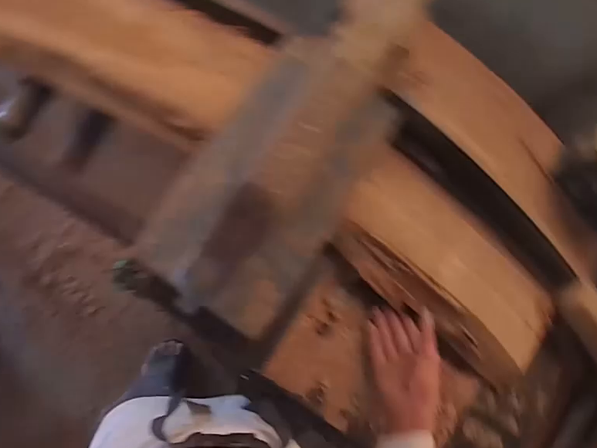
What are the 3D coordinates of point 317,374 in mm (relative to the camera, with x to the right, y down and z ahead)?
(31, 203, 634)

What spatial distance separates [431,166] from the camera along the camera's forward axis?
2.234ft

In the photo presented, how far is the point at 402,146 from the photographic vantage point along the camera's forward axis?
0.660 m

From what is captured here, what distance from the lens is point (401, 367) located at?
582mm

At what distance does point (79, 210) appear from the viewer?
2.057 feet

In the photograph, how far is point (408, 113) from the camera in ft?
2.227

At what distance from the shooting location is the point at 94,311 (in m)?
1.393

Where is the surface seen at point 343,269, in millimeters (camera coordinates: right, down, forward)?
(62, 61, 653)

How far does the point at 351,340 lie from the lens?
25.37 inches

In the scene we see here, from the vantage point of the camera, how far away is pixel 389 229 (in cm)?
64.0

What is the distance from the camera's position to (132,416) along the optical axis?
1.881 ft

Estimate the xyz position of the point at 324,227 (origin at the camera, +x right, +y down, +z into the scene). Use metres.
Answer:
(0.033, 0.003, 0.597)
